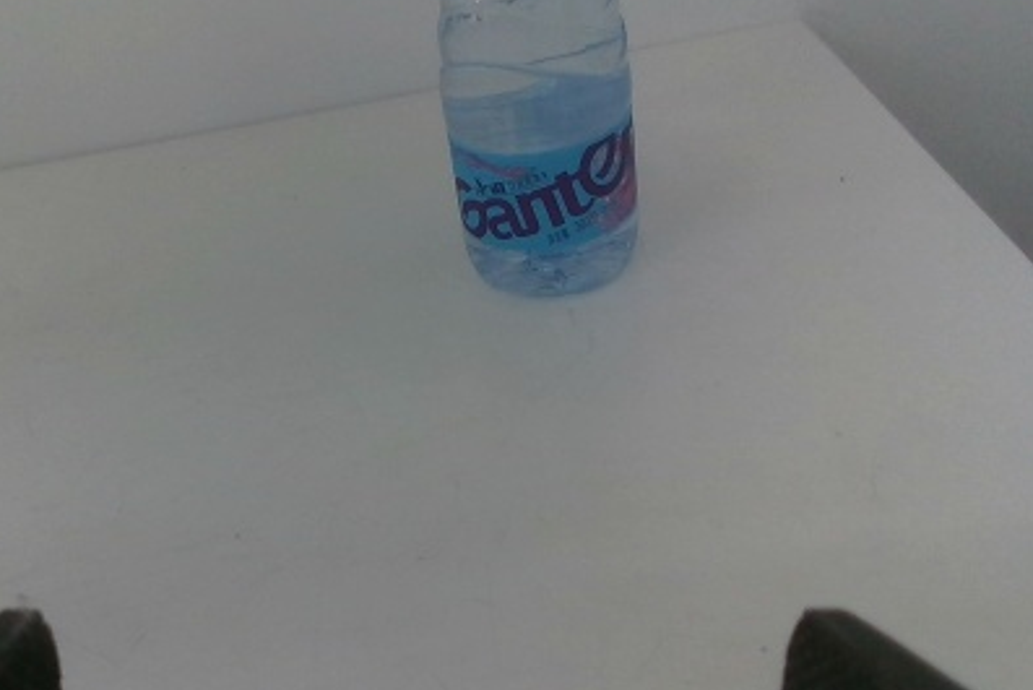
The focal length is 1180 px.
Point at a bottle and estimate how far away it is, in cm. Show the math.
Pixel: (532, 37)
Opposite edges: (444, 109), (631, 98)
Size in the image = √((631 − 444)² + (109 − 98)²) = 187 px
True size ≈ 6.2 cm
Distance from the camera = focal length × true size ÷ size in the image = 1180 × 6.2 ÷ 187 = 39.1 cm
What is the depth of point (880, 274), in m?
0.41
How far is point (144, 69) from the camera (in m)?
0.61
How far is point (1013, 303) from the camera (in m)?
0.39
